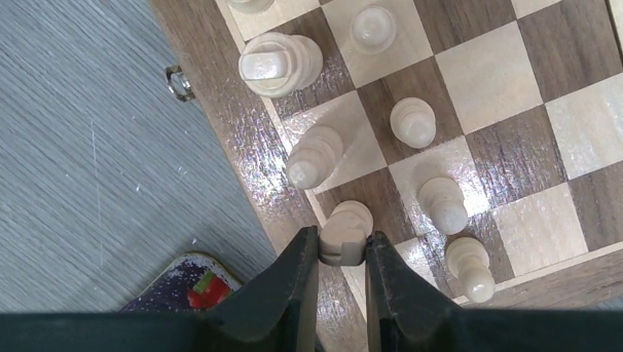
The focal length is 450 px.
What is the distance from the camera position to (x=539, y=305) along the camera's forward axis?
0.170m

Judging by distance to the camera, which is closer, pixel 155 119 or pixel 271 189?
pixel 271 189

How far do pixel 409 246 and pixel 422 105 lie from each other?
57mm

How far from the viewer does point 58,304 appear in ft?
0.757

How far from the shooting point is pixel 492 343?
31 millimetres

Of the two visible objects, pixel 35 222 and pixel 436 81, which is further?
pixel 35 222

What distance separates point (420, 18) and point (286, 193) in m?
0.080

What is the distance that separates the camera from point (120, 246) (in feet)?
0.714

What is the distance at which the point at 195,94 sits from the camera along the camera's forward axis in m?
0.169

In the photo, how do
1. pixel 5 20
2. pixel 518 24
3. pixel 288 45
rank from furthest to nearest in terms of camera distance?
pixel 5 20 → pixel 518 24 → pixel 288 45

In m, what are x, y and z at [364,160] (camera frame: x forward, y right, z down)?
(0.166, 0.020, -0.006)

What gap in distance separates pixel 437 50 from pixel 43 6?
161mm

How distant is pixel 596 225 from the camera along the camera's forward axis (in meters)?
0.159

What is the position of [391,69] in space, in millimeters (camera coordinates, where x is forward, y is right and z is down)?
(156, 29, -38)

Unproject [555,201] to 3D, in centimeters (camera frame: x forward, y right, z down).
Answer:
(15.9, 9.2, 1.0)

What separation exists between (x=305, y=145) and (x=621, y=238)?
127mm

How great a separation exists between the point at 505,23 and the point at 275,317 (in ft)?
0.419

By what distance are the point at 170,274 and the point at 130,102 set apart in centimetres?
7.6

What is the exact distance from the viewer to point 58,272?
0.741ft

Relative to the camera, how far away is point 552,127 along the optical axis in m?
0.153

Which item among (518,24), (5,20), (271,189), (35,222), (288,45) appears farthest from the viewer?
(35,222)

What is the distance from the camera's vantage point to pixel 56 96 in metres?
0.203

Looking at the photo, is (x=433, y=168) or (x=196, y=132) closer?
(x=433, y=168)
